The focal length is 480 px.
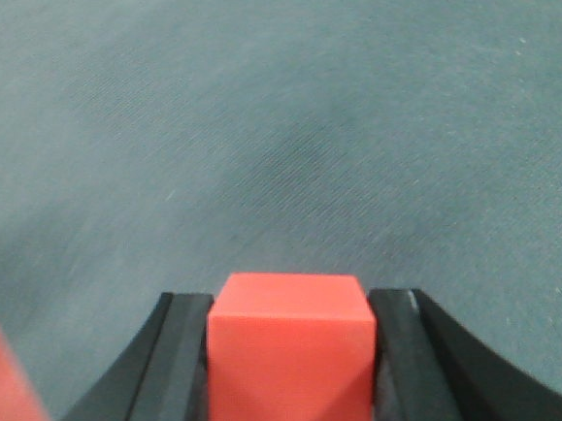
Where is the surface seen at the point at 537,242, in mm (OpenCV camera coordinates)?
(150, 18, 281)

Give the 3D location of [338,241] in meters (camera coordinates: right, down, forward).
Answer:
(0.035, 0.019, 0.294)

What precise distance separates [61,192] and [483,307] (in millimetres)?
273

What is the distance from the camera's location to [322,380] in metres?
0.099

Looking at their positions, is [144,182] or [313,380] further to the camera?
[144,182]

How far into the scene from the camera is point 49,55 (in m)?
0.360

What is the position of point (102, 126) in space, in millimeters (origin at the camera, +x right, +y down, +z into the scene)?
(-125, -59, 335)

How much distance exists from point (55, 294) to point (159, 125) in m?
0.127

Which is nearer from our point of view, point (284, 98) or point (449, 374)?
point (449, 374)

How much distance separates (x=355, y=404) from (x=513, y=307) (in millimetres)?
205

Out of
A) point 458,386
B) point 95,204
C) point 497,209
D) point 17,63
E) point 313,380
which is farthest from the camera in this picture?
point 17,63

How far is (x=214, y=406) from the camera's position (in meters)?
0.101

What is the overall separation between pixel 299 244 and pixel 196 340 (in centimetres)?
20.5

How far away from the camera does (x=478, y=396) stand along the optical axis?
0.233ft

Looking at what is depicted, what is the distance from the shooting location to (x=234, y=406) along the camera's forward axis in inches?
3.98

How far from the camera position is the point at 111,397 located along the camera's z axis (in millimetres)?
78

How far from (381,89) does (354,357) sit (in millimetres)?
258

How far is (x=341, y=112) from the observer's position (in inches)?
12.67

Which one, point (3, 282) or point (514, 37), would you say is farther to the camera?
point (514, 37)

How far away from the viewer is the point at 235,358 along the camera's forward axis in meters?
0.098

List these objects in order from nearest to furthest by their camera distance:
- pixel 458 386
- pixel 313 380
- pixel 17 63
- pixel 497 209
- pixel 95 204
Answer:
1. pixel 458 386
2. pixel 313 380
3. pixel 497 209
4. pixel 95 204
5. pixel 17 63

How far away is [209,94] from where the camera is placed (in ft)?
1.103

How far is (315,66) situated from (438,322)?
27.1 centimetres
